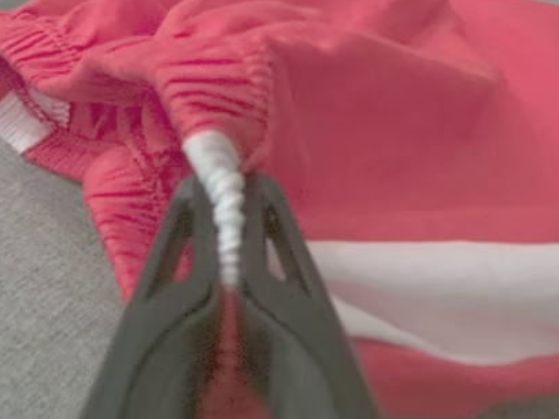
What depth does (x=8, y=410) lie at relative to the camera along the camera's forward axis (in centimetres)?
15.7

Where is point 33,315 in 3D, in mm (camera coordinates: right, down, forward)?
(-65, 28, 176)

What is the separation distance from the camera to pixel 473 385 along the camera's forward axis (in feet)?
0.452

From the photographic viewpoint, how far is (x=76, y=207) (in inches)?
8.12

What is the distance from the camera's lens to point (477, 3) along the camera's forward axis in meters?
0.285

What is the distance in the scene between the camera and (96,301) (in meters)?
0.180

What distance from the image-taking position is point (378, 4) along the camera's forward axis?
22.4 cm

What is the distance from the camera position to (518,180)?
19.9 cm

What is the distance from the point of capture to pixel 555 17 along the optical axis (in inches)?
10.73

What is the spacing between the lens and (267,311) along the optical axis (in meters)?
0.080
